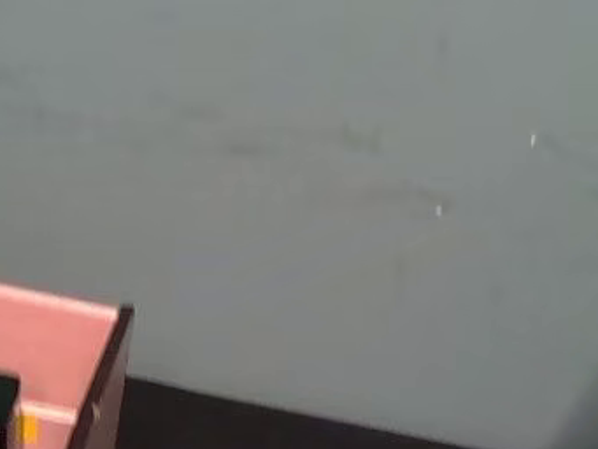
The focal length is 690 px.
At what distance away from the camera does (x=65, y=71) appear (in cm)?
38.3

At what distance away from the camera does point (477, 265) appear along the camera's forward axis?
439mm

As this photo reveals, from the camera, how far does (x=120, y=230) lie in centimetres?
42.3

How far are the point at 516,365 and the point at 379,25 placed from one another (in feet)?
0.792

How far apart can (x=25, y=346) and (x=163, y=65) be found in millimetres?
179

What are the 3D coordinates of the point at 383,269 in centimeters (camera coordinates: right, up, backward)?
(5.2, -2.8, -43.8)

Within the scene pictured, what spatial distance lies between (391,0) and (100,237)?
0.215 metres

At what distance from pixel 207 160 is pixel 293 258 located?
8.2cm

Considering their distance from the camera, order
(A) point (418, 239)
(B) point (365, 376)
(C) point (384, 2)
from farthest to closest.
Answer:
(B) point (365, 376)
(A) point (418, 239)
(C) point (384, 2)

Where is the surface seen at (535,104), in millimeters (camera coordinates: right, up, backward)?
(127, 64, -398)

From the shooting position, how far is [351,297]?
1.462 feet

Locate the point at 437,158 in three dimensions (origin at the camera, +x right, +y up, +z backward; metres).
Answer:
(0.078, 0.036, -0.409)

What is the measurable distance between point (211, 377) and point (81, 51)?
0.228 meters

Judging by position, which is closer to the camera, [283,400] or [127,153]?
[127,153]

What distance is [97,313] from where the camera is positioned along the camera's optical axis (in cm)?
27.0

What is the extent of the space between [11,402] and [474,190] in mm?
298

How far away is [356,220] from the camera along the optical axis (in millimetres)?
424

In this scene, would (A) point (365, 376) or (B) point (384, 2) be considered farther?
(A) point (365, 376)

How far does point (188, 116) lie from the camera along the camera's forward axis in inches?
15.55

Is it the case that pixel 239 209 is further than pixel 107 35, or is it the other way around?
pixel 239 209

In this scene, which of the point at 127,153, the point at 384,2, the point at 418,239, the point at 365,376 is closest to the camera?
the point at 384,2

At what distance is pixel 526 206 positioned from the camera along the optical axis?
0.423 meters

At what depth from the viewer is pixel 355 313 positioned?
45.1 centimetres
